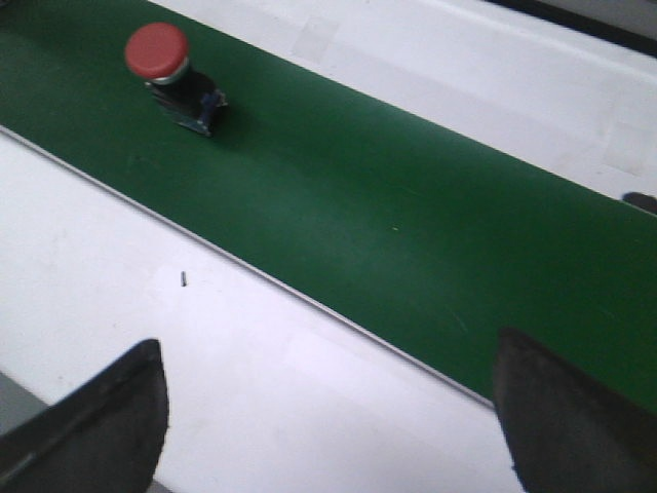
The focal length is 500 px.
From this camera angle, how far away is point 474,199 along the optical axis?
0.330 meters

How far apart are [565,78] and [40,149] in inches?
16.76

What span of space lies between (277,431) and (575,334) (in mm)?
213

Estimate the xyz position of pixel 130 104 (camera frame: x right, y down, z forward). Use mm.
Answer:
(-148, -99, 388)

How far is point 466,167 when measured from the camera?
337 millimetres

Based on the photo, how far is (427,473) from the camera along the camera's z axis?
0.350 m

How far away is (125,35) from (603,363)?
0.411 meters

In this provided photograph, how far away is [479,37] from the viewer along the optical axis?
0.448m

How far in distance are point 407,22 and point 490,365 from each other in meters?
0.315

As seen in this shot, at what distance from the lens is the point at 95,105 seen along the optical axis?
1.284 ft

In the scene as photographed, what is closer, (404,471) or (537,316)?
(537,316)

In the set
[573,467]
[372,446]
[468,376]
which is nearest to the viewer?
[573,467]

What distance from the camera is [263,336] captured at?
1.292ft

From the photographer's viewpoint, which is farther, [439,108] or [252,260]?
[439,108]

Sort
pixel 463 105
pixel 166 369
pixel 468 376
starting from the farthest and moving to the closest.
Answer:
1. pixel 463 105
2. pixel 166 369
3. pixel 468 376

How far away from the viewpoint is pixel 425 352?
1.005ft

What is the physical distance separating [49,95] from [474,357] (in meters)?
0.368

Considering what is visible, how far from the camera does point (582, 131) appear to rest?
1.336 feet

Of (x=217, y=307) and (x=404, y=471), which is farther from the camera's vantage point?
(x=217, y=307)

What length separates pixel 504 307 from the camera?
308 mm

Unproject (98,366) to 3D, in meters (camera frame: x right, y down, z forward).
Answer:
(-0.180, 0.104, 0.403)

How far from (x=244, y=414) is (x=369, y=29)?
13.64 inches

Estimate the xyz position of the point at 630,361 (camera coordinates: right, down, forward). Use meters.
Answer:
(0.175, 0.072, 0.291)
